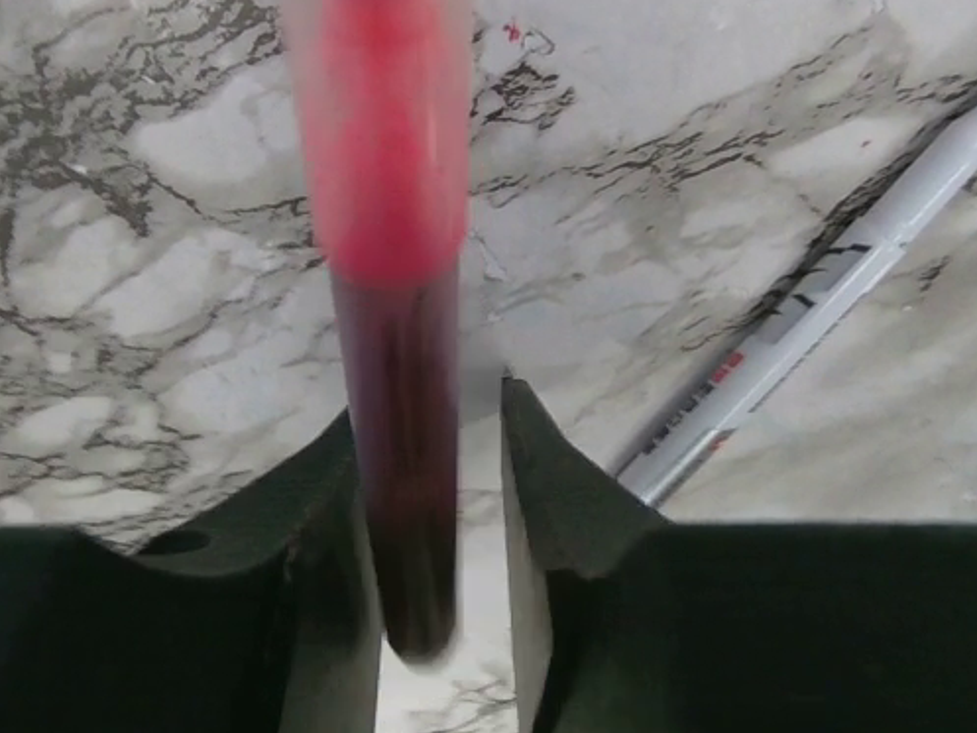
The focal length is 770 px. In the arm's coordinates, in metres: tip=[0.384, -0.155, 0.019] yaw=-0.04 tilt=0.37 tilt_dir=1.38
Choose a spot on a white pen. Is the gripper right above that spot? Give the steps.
White pen: pixel (879, 236)
Going straight down, the gripper lands at: (450, 386)
Offset right in the picture ≈ 0.074 m
Offset up in the picture ≈ 0.034 m
Picture right, in the arm's axes = (cos(yaw), sin(yaw)) = (cos(-0.04), sin(-0.04)) = (0.999, -0.040)
Picture up, in the arm's axes = (-sin(yaw), cos(yaw)) = (0.040, 0.999)
Move = offset right · picture right + offset up · picture up = 0.074 · (0.999, -0.040) + 0.034 · (0.040, 0.999) = (0.075, 0.031) m
Goal = tip + move = (0.384, -0.155) + (0.075, 0.031) = (0.459, -0.124) m
Length of the move = √(0.075² + 0.031²) = 0.081 m
Lined up (within 0.02 m)? 0.081 ≥ 0.02, so no
